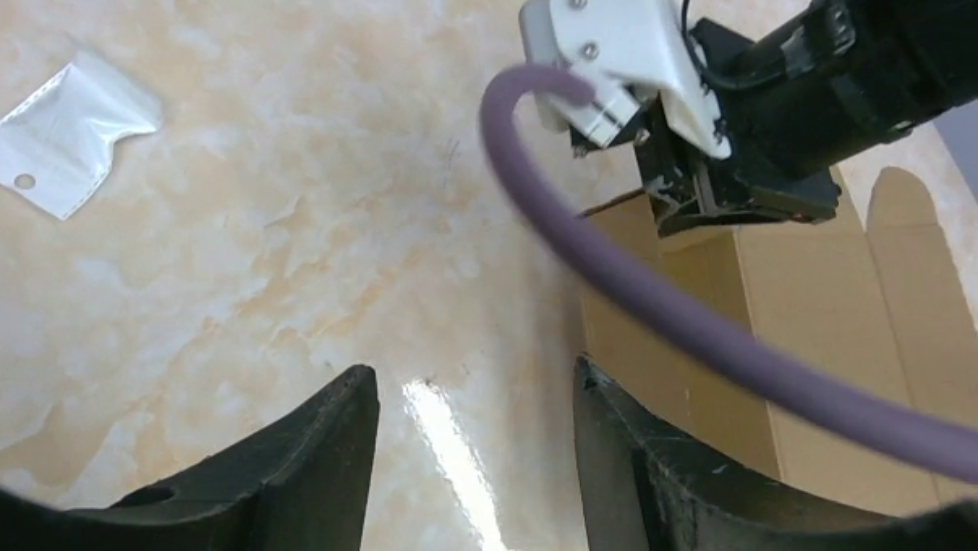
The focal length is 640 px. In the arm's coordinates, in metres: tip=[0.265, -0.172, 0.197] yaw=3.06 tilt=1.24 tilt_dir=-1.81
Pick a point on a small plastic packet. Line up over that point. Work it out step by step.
Small plastic packet: pixel (47, 151)
Where the gripper would land: (322, 450)
Offset right in the picture ~ -0.139 m
Offset up in the picture ~ 0.126 m
Picture right, in the arm's axes = (cos(yaw), sin(yaw)) = (cos(3.06), sin(3.06)) = (-0.997, 0.082)
Picture up, in the arm's axes = (-sin(yaw), cos(yaw)) = (-0.082, -0.997)
Move = offset right * picture right + offset up * picture up = -0.139 * (-0.997, 0.082) + 0.126 * (-0.082, -0.997) = (0.128, -0.137) m
Target = tip + move = (0.265, -0.172) + (0.128, -0.137) = (0.393, -0.309) m
Distance to move = sqrt(0.128**2 + (-0.137)**2) = 0.187 m
Lined up before the move (within 0.02 m)? 0.187 >= 0.02, so no
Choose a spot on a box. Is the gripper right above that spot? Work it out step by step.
Box: pixel (786, 273)
Where the gripper would land: (322, 450)
Offset right in the picture ~ 0.207 m
Offset up in the picture ~ 0.087 m
Picture right, in the arm's axes = (cos(yaw), sin(yaw)) = (cos(3.06), sin(3.06)) = (-0.997, 0.082)
Picture up, in the arm's axes = (-sin(yaw), cos(yaw)) = (-0.082, -0.997)
Move = offset right * picture right + offset up * picture up = 0.207 * (-0.997, 0.082) + 0.087 * (-0.082, -0.997) = (-0.214, -0.070) m
Target = tip + move = (0.265, -0.172) + (-0.214, -0.070) = (0.051, -0.242) m
Distance to move = sqrt((-0.214)**2 + (-0.070)**2) = 0.225 m
Lined up (within 0.02 m)? 0.225 >= 0.02, so no
